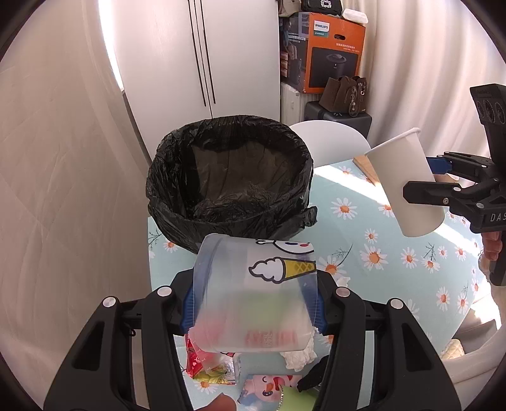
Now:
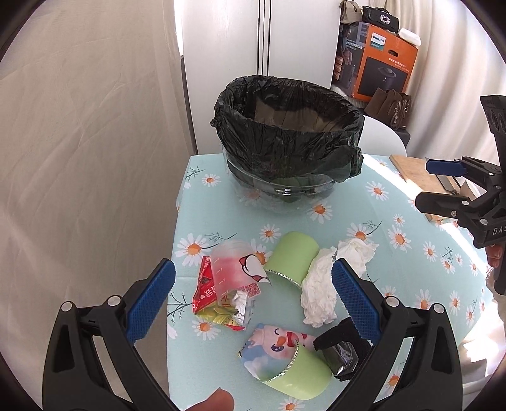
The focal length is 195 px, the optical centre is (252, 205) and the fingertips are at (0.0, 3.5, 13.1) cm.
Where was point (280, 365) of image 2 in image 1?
[272, 406]
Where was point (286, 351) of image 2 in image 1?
[276, 394]
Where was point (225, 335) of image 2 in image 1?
[223, 389]
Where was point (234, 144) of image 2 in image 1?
[175, 234]
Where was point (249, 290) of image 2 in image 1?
[230, 354]
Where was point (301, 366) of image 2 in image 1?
[290, 406]
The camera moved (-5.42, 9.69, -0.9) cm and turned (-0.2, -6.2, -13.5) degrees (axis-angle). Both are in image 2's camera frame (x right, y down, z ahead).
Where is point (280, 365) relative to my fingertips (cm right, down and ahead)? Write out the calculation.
Match in image 1: (272, 406)
Lens distortion: too large to triangulate
Depth by eye ≈ 16.9 cm
Right of the camera ≈ 3.3 cm
Down from the camera ≈ 18.7 cm
From the fingertips = (right, down, depth) − fingertips = (3.3, 18.7, 16.9) − (0.0, 3.5, 13.1) = (3.3, 15.2, 3.8) cm
Between the fingers? no
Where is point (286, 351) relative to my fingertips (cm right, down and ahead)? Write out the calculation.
Match in image 1: (276, 394)
Lens distortion: too large to triangulate
Depth by eye ≈ 18.8 cm
Right of the camera ≈ 4.3 cm
Down from the camera ≈ 17.9 cm
From the fingertips = (right, down, depth) − fingertips = (4.3, 17.9, 18.8) − (0.0, 3.5, 13.1) = (4.3, 14.4, 5.7) cm
Between the fingers? no
